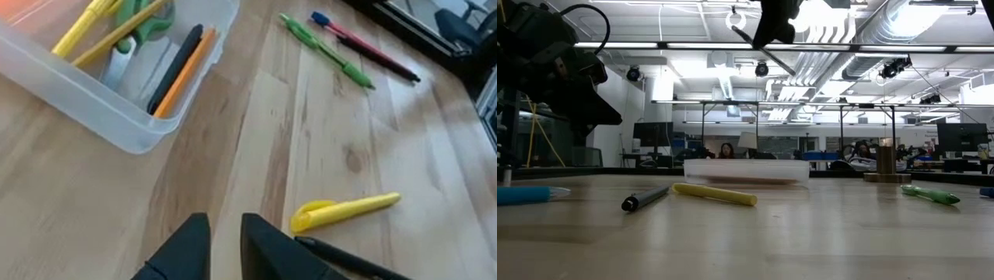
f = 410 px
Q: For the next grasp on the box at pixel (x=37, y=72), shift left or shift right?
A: Left
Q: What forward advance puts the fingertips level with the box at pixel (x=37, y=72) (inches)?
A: 5.1 inches
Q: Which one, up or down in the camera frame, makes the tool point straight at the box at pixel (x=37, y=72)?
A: Up
